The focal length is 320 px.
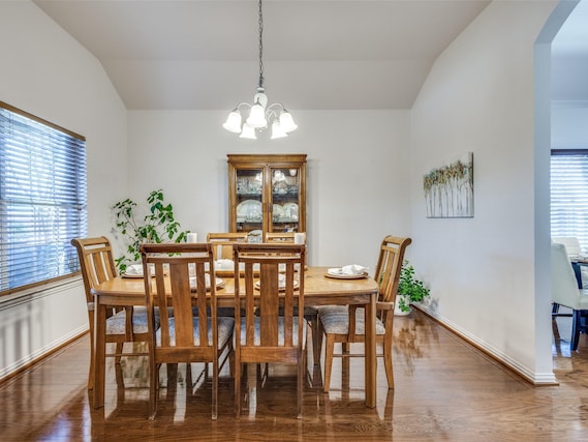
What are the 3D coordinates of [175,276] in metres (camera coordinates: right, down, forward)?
(-0.62, 0.29, 1.67)

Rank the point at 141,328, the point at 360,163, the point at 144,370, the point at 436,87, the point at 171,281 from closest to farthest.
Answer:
1. the point at 171,281
2. the point at 141,328
3. the point at 144,370
4. the point at 436,87
5. the point at 360,163

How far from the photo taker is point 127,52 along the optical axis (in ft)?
11.1

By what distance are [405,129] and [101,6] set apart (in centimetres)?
358

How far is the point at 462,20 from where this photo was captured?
9.76ft

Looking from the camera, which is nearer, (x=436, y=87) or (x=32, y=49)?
(x=32, y=49)

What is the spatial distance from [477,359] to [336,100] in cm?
319

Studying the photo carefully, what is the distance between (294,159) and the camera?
154 inches

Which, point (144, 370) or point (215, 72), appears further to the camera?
point (215, 72)

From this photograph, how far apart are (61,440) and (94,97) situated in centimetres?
320

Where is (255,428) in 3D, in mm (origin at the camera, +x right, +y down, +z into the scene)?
(-206, 1109, 1732)

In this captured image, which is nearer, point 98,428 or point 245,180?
point 98,428

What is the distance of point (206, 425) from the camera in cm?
174

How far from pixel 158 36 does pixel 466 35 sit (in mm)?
2943

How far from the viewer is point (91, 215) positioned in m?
3.33

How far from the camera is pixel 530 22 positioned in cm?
222

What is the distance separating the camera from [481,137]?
2.79 metres

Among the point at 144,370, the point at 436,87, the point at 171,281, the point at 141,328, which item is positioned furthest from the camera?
the point at 436,87

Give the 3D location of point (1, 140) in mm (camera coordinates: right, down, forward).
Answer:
(-2091, -576, 2251)

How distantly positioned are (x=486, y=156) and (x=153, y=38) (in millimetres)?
3299

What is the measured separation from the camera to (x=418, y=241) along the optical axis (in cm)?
416

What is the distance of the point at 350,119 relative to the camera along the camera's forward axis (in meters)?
4.32

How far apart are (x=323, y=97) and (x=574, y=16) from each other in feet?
7.86
